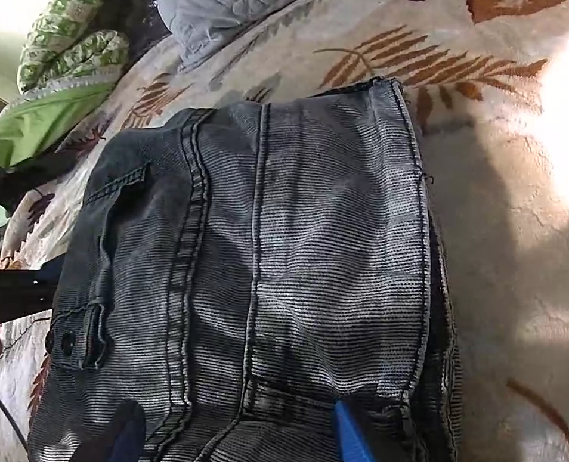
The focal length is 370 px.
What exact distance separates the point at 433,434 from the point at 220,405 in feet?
0.25

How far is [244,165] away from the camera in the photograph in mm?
162

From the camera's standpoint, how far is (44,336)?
292mm

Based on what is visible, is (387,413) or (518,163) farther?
(518,163)

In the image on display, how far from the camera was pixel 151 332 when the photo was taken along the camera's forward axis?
0.14m

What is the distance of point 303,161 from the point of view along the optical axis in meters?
0.15

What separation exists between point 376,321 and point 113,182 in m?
0.17

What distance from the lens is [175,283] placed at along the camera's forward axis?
14.5cm

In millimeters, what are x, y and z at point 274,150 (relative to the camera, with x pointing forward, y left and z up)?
(158, 4, 35)

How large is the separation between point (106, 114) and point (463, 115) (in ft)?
1.94

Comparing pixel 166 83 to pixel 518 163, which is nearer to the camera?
pixel 518 163

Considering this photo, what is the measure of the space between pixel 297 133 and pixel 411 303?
0.09m

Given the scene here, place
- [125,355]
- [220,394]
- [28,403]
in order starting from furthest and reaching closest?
[28,403]
[125,355]
[220,394]

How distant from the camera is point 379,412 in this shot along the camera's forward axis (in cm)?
9.8

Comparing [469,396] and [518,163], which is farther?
[518,163]

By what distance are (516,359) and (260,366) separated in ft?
0.30

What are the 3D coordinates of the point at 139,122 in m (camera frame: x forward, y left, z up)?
(0.453, 0.186, 0.153)

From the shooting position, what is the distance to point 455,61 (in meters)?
0.20

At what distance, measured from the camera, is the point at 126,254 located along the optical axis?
168 mm

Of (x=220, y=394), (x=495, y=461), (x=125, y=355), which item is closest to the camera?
(x=495, y=461)

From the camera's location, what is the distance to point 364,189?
0.14 m

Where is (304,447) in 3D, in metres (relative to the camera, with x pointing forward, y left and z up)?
(0.099, -0.008, -0.066)
